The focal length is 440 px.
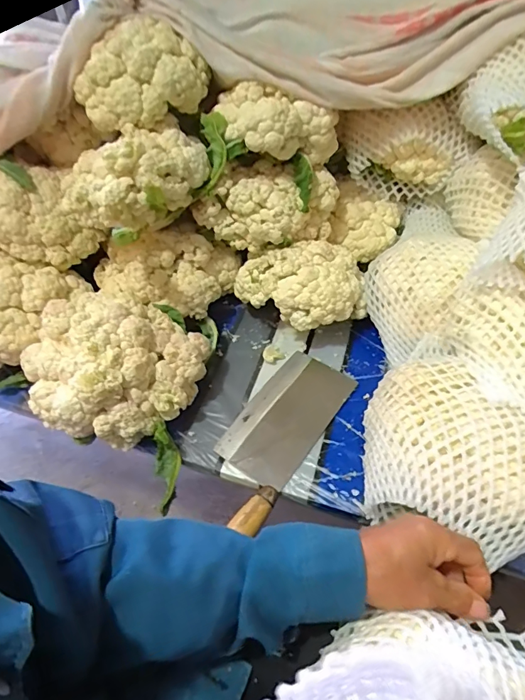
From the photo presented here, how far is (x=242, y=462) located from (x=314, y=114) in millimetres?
419

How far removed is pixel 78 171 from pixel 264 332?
1.021 ft

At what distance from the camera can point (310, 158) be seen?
568 mm

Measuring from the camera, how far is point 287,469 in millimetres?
506

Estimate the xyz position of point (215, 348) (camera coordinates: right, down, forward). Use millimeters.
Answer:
(-64, -2, 596)

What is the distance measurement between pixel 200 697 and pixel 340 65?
0.66 m

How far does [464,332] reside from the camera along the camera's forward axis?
47.6 centimetres

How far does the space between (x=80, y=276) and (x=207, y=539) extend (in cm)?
43.6

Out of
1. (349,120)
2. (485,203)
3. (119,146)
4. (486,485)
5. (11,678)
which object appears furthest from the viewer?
(349,120)

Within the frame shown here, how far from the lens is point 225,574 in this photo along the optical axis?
1.039 feet

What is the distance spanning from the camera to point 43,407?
19.39 inches

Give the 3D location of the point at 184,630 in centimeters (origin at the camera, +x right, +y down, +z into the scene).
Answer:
(-5.5, 19.8, 30.8)

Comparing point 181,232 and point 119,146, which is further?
point 181,232

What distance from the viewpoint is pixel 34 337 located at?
534mm

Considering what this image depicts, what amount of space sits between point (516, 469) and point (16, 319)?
55.8 centimetres

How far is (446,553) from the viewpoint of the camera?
337 mm

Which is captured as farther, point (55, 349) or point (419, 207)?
point (419, 207)

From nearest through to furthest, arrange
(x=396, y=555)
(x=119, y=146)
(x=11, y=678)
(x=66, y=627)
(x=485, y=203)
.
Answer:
(x=11, y=678), (x=66, y=627), (x=396, y=555), (x=119, y=146), (x=485, y=203)

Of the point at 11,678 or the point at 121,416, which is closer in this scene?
the point at 11,678

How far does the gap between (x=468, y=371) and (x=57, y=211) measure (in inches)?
20.41

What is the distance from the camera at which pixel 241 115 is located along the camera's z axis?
52.1 cm

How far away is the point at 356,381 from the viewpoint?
583mm

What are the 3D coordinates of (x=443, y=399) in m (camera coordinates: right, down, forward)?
(0.182, 0.050, 0.440)
